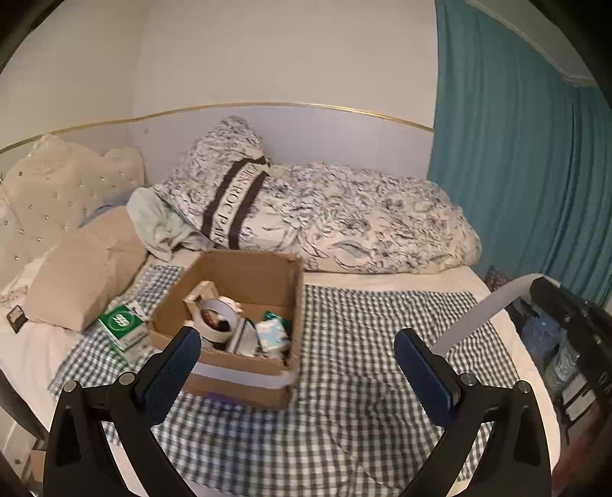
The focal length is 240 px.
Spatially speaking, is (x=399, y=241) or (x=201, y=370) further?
(x=399, y=241)

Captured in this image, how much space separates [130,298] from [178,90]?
56.59 inches

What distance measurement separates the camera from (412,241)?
2.396ft

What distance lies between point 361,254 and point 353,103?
0.978m

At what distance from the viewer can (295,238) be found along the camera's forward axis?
0.684 meters

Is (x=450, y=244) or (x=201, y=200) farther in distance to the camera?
(x=450, y=244)

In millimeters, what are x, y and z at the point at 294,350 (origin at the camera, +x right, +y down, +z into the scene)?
(-3, 115, 297)

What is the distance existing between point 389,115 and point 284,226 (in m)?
1.033

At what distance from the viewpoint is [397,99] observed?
3.407ft

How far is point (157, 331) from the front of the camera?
31.9 centimetres

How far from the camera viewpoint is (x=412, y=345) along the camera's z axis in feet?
0.300

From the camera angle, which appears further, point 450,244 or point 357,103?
point 357,103

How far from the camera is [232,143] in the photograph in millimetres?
884

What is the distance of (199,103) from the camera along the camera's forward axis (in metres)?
1.177

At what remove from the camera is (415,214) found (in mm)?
806

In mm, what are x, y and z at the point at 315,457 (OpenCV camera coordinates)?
(29, 295, 266)

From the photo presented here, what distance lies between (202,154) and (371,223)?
0.725 m
